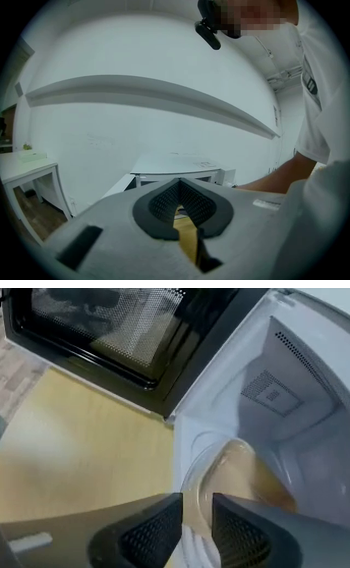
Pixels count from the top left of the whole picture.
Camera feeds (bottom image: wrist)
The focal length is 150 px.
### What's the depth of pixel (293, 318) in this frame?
3.2 inches.

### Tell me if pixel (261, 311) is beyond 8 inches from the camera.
No.

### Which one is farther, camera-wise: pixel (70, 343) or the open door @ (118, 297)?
Pixel (70, 343).

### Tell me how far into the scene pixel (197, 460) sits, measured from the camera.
8.4 inches.

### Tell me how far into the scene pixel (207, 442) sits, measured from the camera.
9.4 inches.

